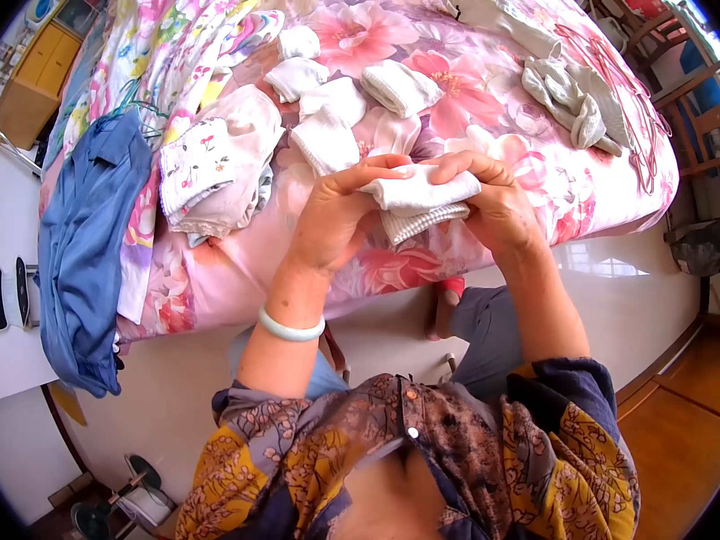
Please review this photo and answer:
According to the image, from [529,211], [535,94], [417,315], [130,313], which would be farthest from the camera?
[417,315]

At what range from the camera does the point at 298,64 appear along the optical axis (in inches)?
12.29

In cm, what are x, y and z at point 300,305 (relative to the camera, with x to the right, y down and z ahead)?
(-6.1, 3.7, 28.1)

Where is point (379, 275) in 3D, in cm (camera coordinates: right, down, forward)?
(2.3, 0.7, 33.2)

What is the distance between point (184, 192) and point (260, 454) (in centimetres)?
29.1

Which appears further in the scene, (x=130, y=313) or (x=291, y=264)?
(x=130, y=313)

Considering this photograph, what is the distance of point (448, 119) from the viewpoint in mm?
316

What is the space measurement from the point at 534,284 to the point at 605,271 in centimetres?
260.4

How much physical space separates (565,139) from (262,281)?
468 mm

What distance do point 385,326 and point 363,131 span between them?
63.1 centimetres

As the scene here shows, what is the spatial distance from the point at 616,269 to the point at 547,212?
262.7 centimetres

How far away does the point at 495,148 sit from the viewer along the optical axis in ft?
0.988

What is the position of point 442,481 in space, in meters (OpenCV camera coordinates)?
(0.065, 0.167, 0.163)

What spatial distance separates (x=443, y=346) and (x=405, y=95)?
0.717m

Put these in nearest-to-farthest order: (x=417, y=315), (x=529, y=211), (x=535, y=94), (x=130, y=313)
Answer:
(x=529, y=211) → (x=535, y=94) → (x=130, y=313) → (x=417, y=315)

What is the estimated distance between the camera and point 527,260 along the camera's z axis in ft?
0.809

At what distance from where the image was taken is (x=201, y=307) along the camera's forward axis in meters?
0.343

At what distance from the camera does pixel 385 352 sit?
0.842m

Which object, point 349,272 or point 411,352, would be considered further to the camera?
point 411,352

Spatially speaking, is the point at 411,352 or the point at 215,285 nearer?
the point at 215,285

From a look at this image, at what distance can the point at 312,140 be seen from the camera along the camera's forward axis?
30.3 cm

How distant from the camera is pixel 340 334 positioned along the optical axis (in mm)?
859

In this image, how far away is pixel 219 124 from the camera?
11.36 inches
